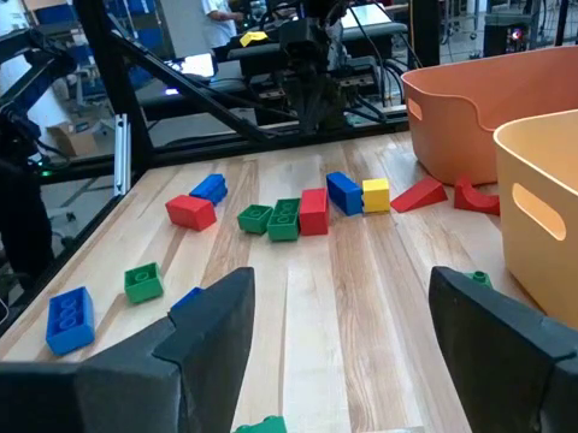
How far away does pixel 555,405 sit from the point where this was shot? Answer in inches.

2.3 inches

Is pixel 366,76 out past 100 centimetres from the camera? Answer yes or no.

no

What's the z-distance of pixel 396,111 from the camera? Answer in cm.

74.9 centimetres

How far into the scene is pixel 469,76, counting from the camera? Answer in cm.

57.8 centimetres

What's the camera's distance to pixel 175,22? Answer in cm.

368.4 centimetres

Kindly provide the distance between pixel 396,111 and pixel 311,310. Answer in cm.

53.6 centimetres

